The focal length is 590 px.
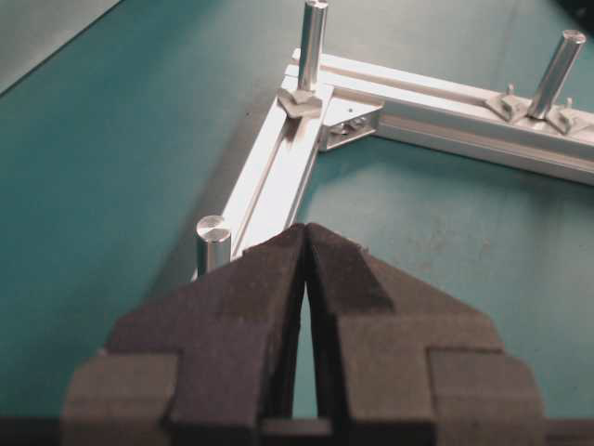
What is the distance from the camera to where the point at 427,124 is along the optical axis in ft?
1.194

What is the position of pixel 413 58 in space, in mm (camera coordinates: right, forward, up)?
(93, 434, 119)

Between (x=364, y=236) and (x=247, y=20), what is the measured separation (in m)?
0.218

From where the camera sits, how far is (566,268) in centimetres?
31.3

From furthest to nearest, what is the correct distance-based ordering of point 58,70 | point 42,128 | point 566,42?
point 58,70 > point 42,128 > point 566,42

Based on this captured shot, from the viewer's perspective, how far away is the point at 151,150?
1.123 feet

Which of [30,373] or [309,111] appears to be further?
[309,111]

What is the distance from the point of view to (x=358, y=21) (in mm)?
462

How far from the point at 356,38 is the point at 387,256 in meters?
0.208

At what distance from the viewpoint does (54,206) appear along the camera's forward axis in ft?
1.010

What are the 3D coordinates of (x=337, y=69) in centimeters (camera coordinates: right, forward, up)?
(3.2, 37.3, 9.5)

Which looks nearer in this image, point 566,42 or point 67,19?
point 566,42

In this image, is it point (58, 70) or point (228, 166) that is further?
point (58, 70)

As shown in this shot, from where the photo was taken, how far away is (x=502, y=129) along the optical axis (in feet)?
1.144

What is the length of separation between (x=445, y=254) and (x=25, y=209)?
9.49 inches

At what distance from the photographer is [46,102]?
0.363 m

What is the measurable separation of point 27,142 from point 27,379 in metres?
0.281

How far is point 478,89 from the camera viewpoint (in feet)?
1.197

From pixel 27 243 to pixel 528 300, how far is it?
0.253 metres

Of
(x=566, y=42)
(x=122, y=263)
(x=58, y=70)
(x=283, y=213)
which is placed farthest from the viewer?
(x=58, y=70)

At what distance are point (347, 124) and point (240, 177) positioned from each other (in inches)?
3.59

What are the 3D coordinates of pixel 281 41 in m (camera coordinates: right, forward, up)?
(-0.004, 0.432, 0.130)

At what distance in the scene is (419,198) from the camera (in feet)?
1.109
